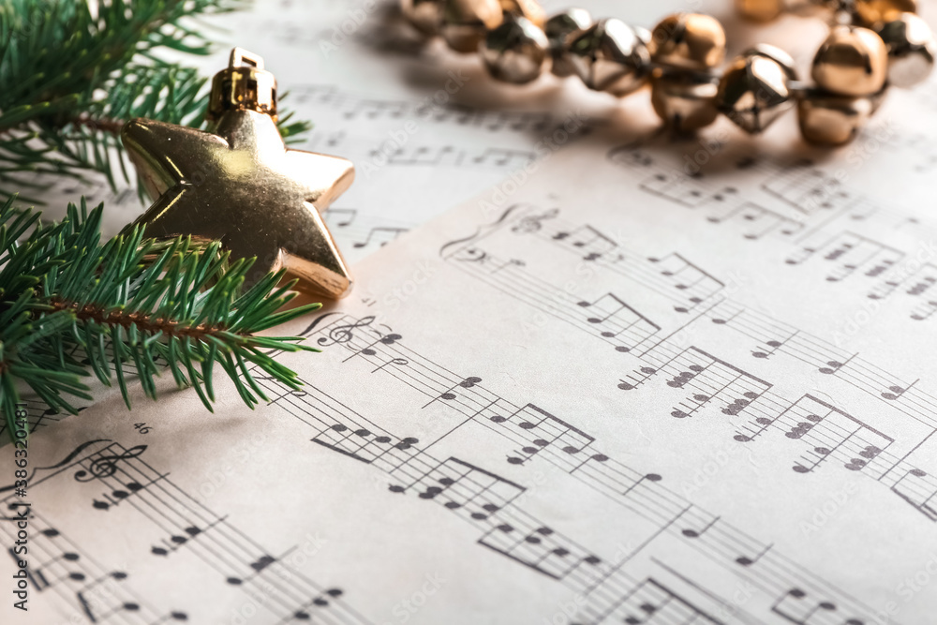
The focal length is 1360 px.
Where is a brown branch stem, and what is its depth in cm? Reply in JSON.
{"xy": [138, 321], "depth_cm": 28.3}
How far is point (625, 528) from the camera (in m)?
0.28
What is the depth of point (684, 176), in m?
0.40
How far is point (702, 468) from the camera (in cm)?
29.6
